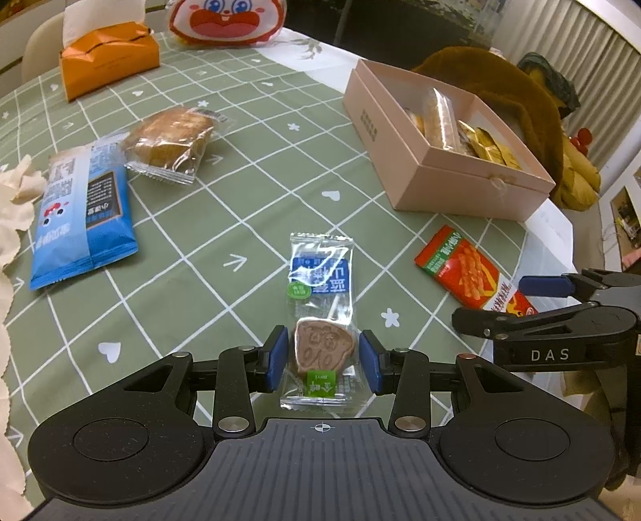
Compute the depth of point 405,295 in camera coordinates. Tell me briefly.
Around 20.6 centimetres.
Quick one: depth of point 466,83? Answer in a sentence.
I'd estimate 61.6 centimetres.
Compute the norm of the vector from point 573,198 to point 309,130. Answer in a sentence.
That's roughly 186.7 centimetres.
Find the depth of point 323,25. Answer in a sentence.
It's roughly 179.5 centimetres from the lens.
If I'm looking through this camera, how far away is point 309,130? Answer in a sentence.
It's about 29.5 centimetres away.
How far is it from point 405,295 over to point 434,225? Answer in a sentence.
My estimate is 8.4 centimetres.
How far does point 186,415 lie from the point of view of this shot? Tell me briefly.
Maybe 6.1 centimetres.
